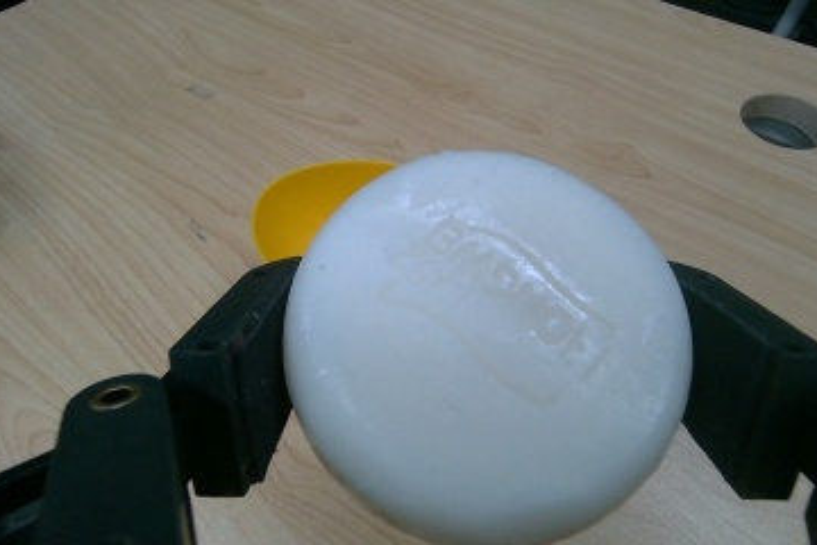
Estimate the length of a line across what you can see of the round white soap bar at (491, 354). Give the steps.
Real size ≈ 6.1 cm
Endpoints: (343, 206), (630, 493)
Apparent size = √((630 − 343)² + (493 − 206)²) = 406 px
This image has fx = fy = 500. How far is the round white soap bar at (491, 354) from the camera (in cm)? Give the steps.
Depth = focal length × real size / apparent size = 500 × 6.1 / 406 = 7.5 cm
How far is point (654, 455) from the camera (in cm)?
6.8
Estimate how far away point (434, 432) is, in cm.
6.7
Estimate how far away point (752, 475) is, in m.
0.07
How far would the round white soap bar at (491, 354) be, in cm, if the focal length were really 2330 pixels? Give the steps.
Depth = focal length × real size / apparent size = 2330 × 6.1 / 406 = 35.0 cm
